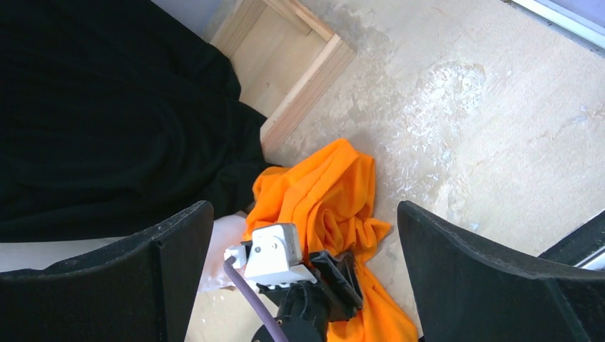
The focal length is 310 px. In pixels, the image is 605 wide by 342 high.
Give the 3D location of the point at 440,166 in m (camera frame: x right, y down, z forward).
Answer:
(0.165, -0.012, 0.385)

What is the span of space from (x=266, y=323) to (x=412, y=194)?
25.4cm

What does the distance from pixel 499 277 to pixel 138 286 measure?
0.301 feet

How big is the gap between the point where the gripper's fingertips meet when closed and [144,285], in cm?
7.9

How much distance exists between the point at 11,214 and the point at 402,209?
0.347 metres

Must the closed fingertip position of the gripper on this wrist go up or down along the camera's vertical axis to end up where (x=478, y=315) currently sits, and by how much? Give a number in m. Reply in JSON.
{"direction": "down", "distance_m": 0.021}

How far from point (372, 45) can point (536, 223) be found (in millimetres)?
309

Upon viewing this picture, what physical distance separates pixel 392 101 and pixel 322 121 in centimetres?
11.0

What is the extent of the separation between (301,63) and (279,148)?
0.478ft

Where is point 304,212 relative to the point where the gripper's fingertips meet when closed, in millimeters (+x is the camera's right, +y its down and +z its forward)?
(-2, 27, 212)

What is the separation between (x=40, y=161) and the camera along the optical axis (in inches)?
12.05

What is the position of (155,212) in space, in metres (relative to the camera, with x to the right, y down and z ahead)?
(-0.195, 0.047, 0.395)

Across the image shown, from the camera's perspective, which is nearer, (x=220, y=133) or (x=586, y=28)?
(x=586, y=28)

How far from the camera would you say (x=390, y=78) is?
16.90 inches

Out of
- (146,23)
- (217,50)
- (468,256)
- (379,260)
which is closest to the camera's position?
(468,256)

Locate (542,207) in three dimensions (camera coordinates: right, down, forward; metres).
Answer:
(0.250, 0.034, 0.327)

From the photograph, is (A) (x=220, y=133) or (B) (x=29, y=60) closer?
(B) (x=29, y=60)

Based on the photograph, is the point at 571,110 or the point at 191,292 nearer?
the point at 191,292

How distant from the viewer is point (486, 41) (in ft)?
1.208

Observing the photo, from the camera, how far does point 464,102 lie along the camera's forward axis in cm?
37.6

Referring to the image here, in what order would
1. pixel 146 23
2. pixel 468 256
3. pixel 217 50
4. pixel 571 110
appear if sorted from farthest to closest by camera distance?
1. pixel 217 50
2. pixel 146 23
3. pixel 571 110
4. pixel 468 256

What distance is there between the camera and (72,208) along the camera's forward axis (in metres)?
0.317

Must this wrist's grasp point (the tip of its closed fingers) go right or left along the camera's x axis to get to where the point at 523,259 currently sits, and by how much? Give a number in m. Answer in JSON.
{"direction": "right", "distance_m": 0.056}

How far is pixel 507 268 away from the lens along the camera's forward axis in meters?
0.070

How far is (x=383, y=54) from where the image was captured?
1.438 feet

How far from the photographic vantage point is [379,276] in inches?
16.37

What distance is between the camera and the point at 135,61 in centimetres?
45.8
